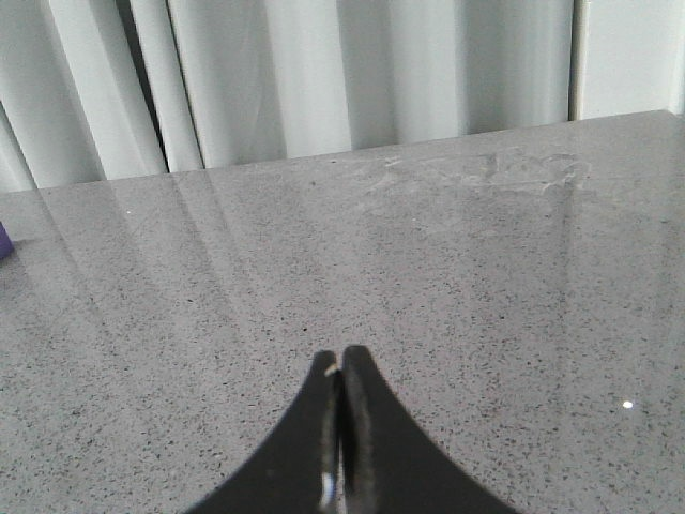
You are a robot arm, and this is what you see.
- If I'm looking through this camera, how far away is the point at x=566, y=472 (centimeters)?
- approx. 27.3 centimeters
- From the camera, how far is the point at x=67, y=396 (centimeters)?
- approx. 38.6 centimeters
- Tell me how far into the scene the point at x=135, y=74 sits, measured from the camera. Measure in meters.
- approx. 0.744 meters
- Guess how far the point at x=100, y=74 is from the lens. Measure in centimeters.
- approx. 72.7 centimeters
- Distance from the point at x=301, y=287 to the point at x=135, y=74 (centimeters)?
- approx. 46.7 centimeters
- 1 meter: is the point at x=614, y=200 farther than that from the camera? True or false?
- false
